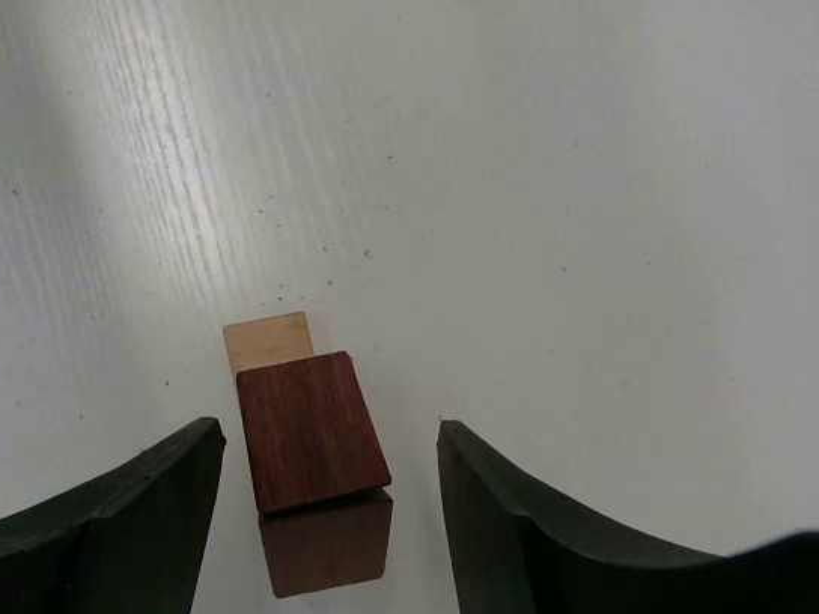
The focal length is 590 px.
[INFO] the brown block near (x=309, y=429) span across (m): 0.03
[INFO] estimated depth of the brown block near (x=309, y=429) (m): 0.14
